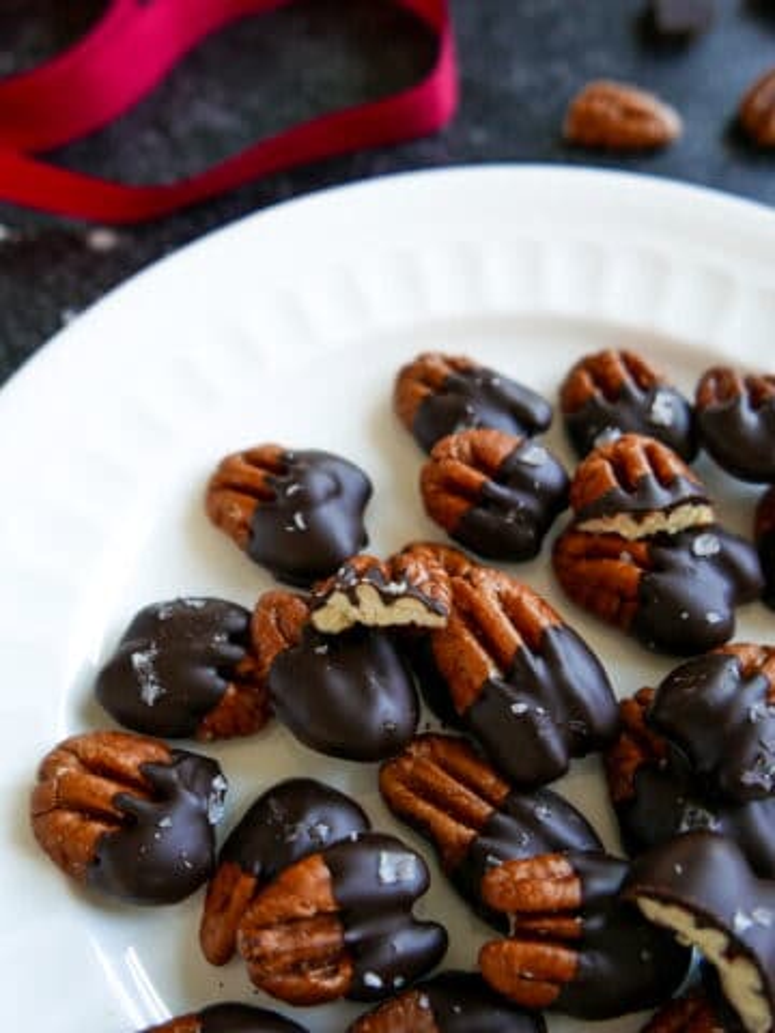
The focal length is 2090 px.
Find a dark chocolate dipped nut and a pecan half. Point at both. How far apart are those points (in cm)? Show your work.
Dark chocolate dipped nut: pixel (515, 678), depth ≈ 26.8 cm
Pecan half: pixel (575, 939), depth ≈ 25.0 cm
Difference in the image plane ≈ 3.0 cm
Depth difference = 26.8 - 25.0 = 1.8 cm
Total distance = sqrt(difference in the image plane^2 + depth difference^2) = sqrt(3.0^2 + 1.8^2) = 3.5 cm
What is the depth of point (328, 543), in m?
0.285
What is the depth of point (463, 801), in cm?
26.5
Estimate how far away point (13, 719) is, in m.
0.279
